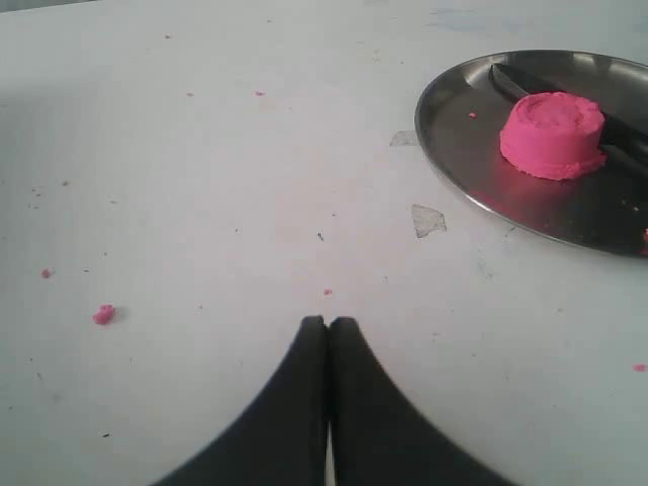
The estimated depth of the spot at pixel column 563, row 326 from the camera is twenty-eight centimetres.
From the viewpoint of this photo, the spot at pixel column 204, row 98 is forty-seven centimetres away.
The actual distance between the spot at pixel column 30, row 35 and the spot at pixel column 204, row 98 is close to twenty-eight centimetres.
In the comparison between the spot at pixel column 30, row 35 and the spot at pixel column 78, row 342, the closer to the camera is the spot at pixel column 78, row 342.
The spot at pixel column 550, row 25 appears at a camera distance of fifty-six centimetres.
